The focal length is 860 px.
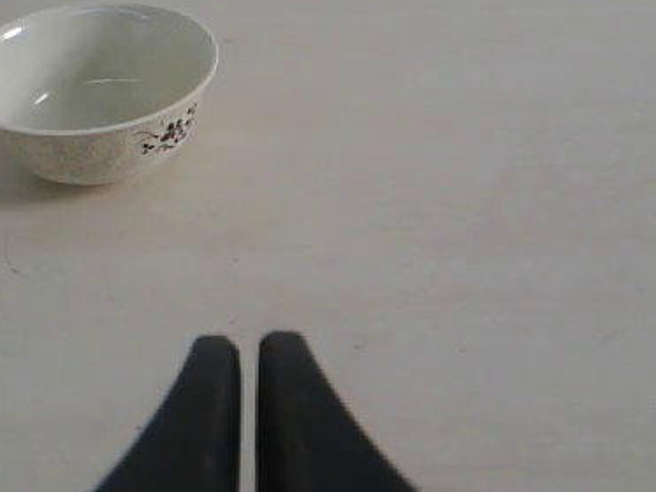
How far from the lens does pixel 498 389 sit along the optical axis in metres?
0.34

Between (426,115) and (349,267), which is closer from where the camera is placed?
(349,267)

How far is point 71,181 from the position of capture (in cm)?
39.4

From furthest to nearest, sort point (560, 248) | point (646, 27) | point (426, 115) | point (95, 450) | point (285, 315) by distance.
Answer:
point (646, 27) > point (426, 115) > point (560, 248) > point (285, 315) > point (95, 450)

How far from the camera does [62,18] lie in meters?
0.44

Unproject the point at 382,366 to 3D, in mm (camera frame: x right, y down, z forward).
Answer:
(20, 46, 341)

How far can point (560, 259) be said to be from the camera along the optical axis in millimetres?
391

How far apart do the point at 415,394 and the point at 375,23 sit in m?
0.30

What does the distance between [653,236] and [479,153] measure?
9.1 cm

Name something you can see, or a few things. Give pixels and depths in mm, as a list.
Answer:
- white bowl (90, 90): 457 mm

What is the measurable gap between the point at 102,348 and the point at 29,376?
0.096 feet

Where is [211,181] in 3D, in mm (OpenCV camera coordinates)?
(-57, -31, 422)

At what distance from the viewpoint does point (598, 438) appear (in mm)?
322

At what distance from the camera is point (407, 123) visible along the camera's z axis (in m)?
0.47

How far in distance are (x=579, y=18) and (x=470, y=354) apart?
12.22 inches

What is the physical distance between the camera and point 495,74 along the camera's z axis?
510mm

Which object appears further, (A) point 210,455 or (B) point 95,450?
(B) point 95,450

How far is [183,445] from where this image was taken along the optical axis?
0.09 m
